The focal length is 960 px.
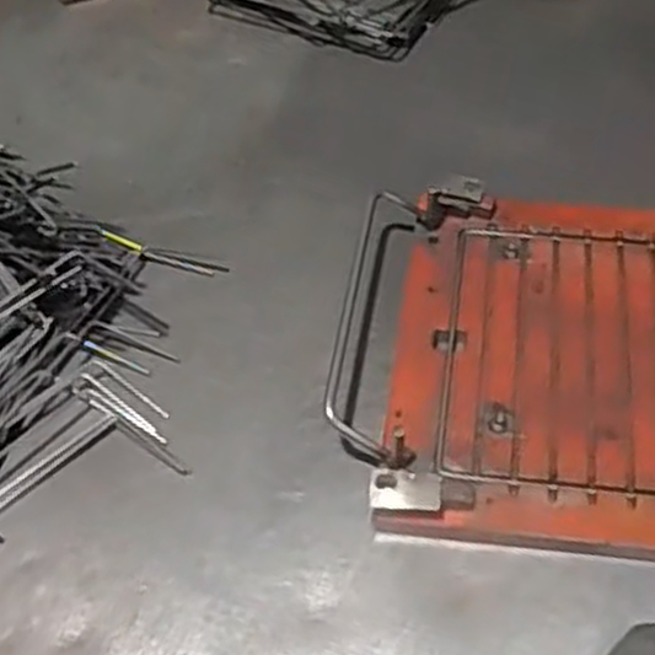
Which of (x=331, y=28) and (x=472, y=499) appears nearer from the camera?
(x=472, y=499)

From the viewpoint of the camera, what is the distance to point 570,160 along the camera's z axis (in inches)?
27.07

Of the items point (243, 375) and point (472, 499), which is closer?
point (472, 499)

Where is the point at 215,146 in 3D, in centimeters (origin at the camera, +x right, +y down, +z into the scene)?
(-8.2, -13.3, 70.6)

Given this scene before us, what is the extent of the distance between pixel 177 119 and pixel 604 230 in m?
0.33

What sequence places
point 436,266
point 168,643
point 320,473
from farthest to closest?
point 436,266, point 320,473, point 168,643

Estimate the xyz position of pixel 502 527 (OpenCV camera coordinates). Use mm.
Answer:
(90, 102, 491)

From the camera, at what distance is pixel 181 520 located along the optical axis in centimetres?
51.6

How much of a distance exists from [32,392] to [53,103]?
278 mm

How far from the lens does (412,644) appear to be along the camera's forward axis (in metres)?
0.47

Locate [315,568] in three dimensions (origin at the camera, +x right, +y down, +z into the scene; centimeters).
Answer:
(-0.6, 12.3, 49.5)

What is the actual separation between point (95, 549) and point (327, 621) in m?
0.13

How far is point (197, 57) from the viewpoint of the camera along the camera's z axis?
0.78 metres

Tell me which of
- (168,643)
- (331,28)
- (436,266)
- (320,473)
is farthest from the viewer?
(331,28)

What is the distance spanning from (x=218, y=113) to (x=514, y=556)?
411 millimetres

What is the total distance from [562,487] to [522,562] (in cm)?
4.4

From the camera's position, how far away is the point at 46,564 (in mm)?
510

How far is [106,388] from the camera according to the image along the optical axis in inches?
22.23

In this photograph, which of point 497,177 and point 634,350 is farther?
point 497,177

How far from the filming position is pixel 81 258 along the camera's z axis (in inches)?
22.70

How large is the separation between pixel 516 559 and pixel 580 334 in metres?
0.14

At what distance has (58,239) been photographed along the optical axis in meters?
0.59

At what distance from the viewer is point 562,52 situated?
0.76 metres
